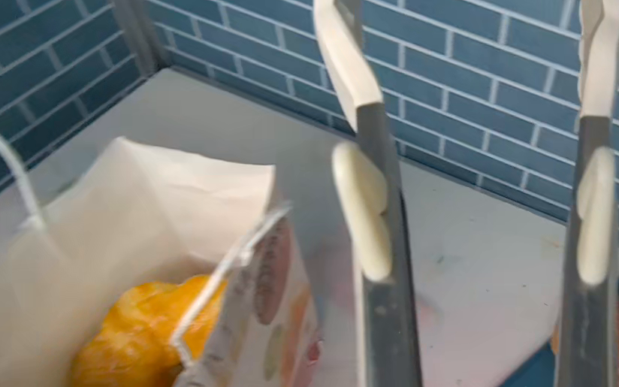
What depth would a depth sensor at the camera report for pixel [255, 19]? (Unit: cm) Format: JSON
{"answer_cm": 77.1}
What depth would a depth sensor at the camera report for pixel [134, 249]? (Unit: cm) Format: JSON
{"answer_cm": 44.8}
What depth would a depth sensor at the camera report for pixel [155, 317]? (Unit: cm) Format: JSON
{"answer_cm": 43.6}
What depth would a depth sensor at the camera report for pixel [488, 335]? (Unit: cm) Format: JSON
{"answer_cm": 55.8}
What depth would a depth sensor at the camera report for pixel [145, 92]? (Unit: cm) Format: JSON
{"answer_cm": 89.7}
